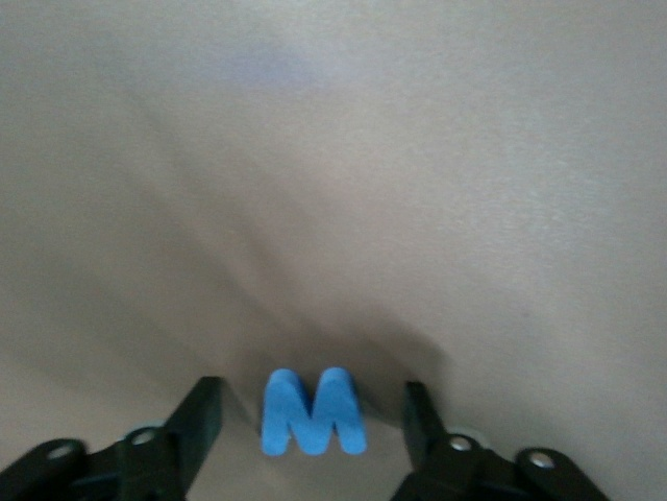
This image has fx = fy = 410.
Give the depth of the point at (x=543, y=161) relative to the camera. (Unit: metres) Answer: about 0.125 metres
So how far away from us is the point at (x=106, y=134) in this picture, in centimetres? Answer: about 13.0 centimetres
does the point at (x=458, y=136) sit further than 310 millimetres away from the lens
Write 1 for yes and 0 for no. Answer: 0
